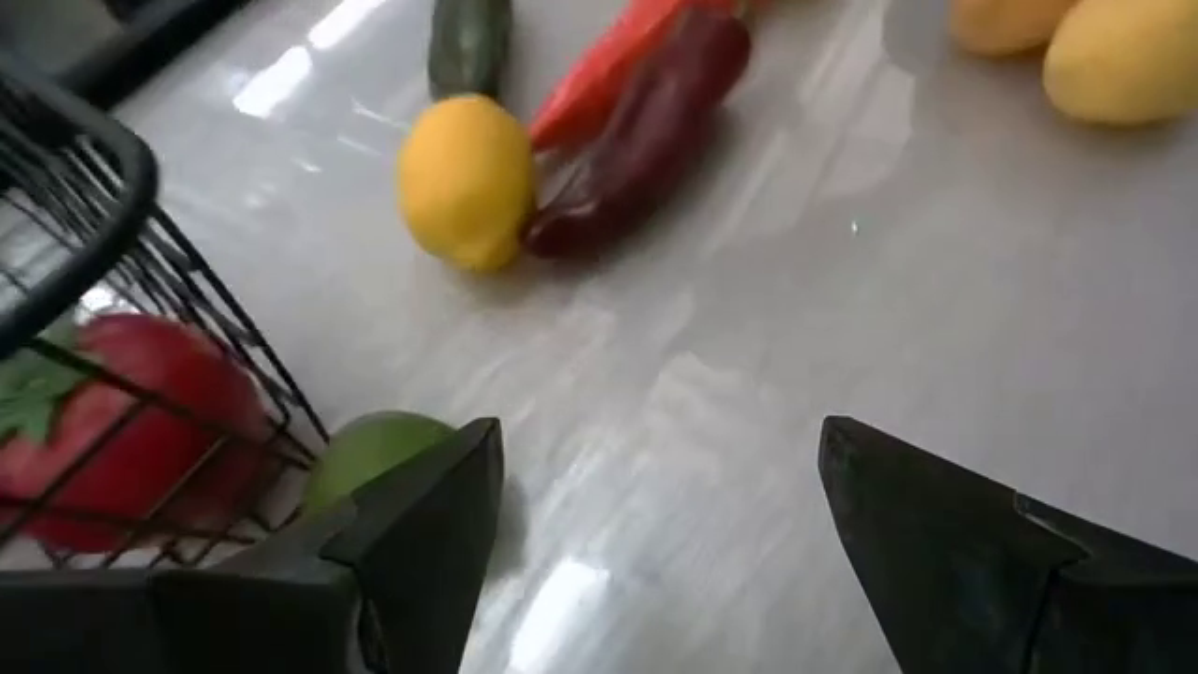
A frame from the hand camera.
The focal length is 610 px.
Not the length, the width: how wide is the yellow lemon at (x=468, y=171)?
1.9in

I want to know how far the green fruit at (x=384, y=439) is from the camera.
6.7in

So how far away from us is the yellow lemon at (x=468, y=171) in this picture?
8.1in

